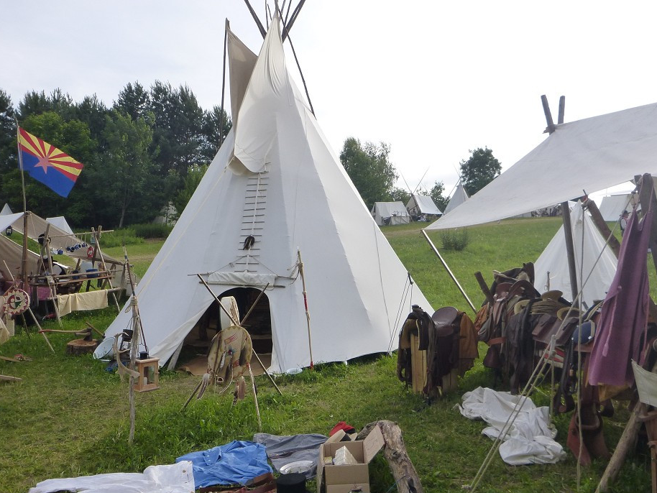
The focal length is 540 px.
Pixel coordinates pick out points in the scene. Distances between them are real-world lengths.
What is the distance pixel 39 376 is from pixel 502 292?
5863 mm

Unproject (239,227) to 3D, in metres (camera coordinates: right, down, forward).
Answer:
(-1.22, -0.26, 7.45)

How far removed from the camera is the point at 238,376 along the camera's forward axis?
4.80 m

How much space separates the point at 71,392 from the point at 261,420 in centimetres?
265

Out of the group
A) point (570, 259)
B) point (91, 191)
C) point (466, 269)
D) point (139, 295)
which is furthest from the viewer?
point (91, 191)

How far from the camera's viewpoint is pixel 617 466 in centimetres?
339

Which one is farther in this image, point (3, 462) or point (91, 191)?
point (91, 191)

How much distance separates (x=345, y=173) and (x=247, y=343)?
165 inches

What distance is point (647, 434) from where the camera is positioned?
356cm

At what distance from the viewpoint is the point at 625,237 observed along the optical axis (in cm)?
337

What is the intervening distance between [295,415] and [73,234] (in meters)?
7.41

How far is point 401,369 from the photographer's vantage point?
18.2 ft

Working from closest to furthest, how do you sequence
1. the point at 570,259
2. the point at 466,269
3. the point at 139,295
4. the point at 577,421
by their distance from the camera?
the point at 577,421 < the point at 570,259 < the point at 139,295 < the point at 466,269

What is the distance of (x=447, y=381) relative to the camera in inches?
215

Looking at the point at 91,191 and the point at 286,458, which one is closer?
the point at 286,458

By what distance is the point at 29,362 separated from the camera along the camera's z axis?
763 cm

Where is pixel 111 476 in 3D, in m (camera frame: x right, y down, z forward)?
(-1.61, 1.71, 4.00)

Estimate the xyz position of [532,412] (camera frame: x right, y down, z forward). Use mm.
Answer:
(1690, 1380, 4442)

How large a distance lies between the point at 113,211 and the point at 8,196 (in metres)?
5.48

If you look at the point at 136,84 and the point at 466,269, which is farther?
the point at 136,84

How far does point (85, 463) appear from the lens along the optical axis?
171 inches

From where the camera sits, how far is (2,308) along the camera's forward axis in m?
6.75

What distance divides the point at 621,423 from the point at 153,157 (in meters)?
33.6
